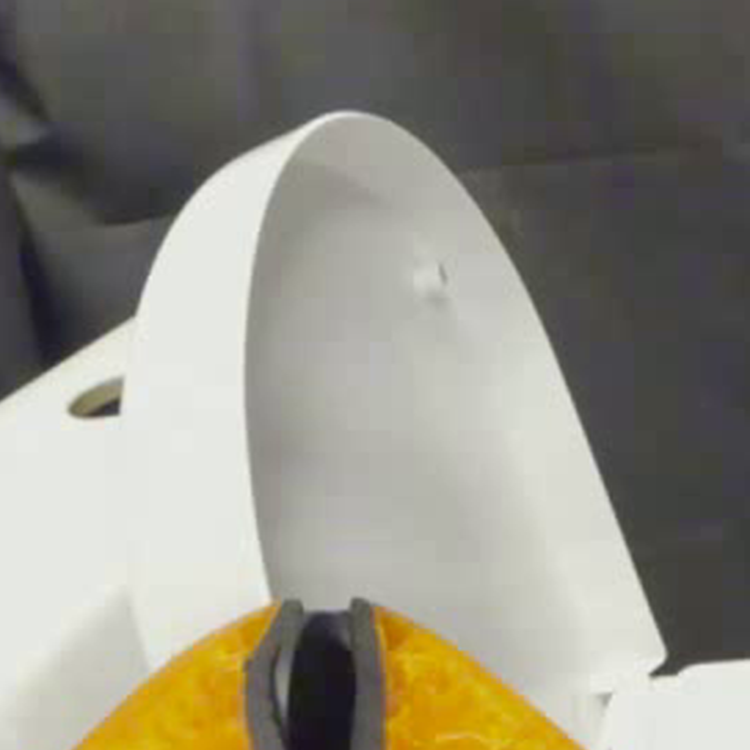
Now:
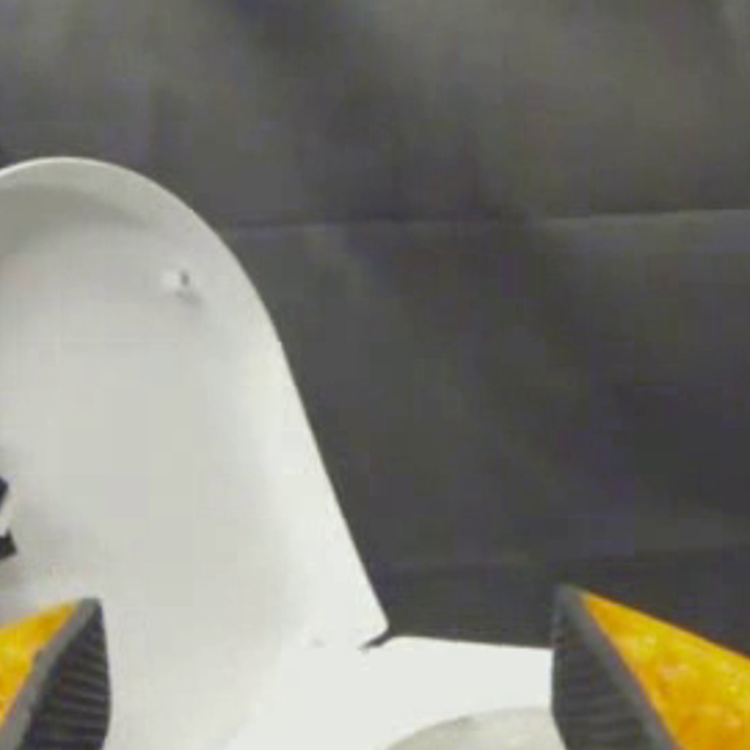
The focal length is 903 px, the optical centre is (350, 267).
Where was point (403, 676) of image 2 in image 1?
[729, 712]
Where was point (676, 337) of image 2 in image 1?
out of view
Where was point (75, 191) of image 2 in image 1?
[328, 168]
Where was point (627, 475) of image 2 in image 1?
out of view
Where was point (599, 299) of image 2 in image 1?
out of view
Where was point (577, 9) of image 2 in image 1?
out of view
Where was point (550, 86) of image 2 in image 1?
out of view
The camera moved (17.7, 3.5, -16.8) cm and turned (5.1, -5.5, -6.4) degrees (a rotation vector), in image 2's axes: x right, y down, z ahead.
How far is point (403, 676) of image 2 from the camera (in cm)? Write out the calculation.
Match in image 1: (729, 712)
Lens distortion: too large to triangulate
Depth by eye ≈ 53.1 cm
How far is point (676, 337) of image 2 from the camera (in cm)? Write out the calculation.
Match in image 1: out of view, so can't triangulate
Depth by eye ≈ 72.7 cm
